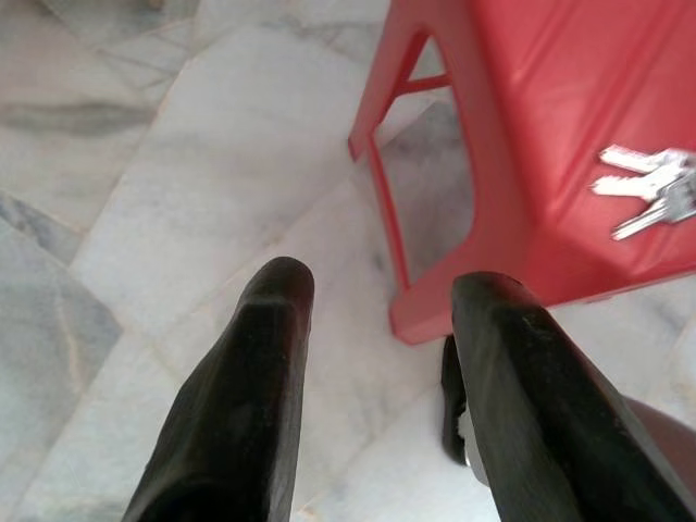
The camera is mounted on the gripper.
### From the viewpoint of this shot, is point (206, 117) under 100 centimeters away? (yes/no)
yes

